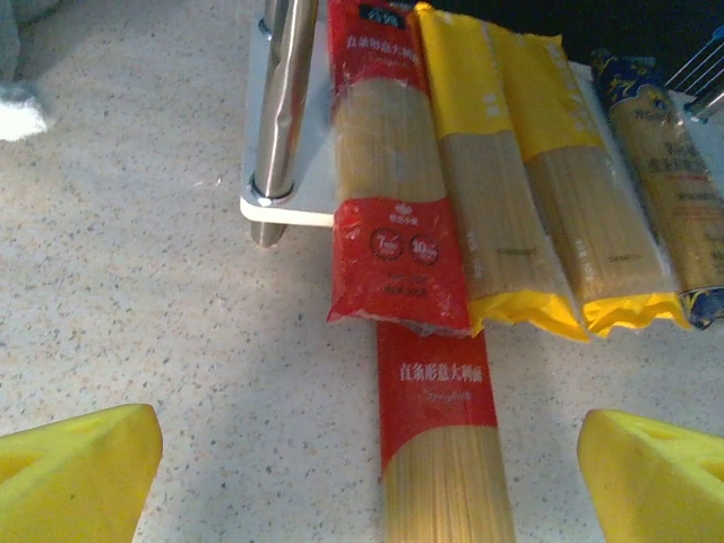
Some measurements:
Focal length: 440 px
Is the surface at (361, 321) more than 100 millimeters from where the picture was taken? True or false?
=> true
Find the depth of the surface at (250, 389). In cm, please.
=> 29.4 centimeters from the camera.
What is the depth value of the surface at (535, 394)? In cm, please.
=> Roughly 35.1 centimeters.
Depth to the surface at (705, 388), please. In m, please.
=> Looks like 0.401 meters.
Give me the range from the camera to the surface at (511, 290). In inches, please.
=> It's roughly 10.7 inches from the lens.
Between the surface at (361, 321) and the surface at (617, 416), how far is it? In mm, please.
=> Just about 261 millimeters.
